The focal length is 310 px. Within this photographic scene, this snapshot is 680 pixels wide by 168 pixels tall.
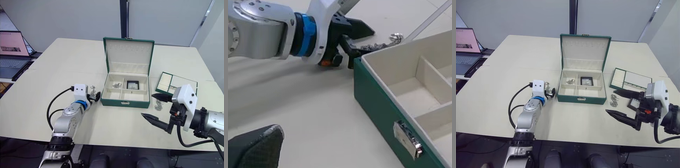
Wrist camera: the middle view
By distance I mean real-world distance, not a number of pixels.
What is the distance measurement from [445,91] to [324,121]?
139 mm

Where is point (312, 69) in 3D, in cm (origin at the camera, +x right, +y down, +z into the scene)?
(-3.5, -1.8, 41.1)

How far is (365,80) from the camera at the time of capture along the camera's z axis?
0.322m

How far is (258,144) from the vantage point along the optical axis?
82 millimetres

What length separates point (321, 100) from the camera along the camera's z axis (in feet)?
1.212

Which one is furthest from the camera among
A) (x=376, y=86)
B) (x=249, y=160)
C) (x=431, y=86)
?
(x=431, y=86)

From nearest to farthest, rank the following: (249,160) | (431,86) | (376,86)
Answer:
(249,160), (376,86), (431,86)

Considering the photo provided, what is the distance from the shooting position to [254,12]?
0.326 metres

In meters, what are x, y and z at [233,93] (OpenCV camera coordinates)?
(-0.127, 0.013, 0.383)

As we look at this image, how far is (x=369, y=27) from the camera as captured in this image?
1.500 feet

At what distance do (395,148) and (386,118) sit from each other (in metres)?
0.032

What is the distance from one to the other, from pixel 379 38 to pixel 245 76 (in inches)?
7.74

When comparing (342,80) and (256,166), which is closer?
(256,166)

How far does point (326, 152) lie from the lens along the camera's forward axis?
0.312 m

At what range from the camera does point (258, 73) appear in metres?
0.410

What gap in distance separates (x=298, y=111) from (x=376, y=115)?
0.092 metres

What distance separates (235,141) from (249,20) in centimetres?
25.7

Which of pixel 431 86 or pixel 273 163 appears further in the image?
pixel 431 86

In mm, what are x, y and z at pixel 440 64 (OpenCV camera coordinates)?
(130, -25, 392)

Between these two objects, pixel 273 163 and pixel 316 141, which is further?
pixel 316 141

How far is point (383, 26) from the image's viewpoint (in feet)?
1.585

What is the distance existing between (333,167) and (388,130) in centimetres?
6.6

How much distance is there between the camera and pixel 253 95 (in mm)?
380
